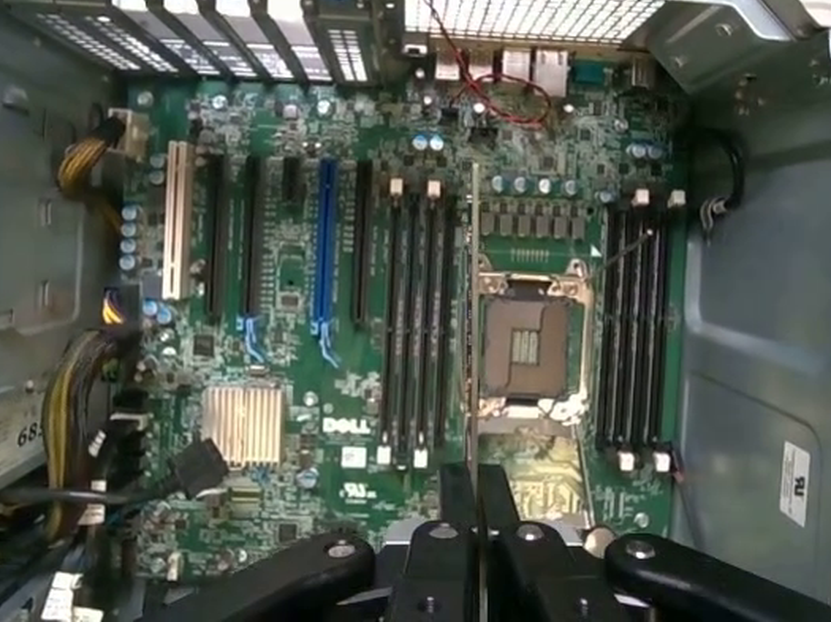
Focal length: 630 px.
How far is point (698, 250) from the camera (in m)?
0.354
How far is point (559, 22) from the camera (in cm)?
29.3
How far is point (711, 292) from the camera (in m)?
0.339
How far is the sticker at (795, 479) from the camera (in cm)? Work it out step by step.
Real size ≈ 3.0 cm
Edge pixels: (792, 519), (798, 446)
Apparent size = √((798 - 792)² + (519 - 446)²) = 73 px
Distance from the camera = focal length · real size / apparent size = 630 · 3.0 / 73 = 25.9 cm
